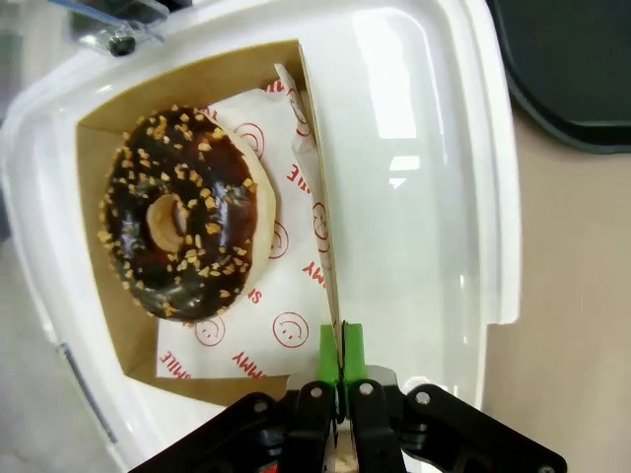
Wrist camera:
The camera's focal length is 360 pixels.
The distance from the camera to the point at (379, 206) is 0.166m.
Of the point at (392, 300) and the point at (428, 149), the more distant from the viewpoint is the point at (392, 300).
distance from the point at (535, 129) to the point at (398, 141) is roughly 0.072m
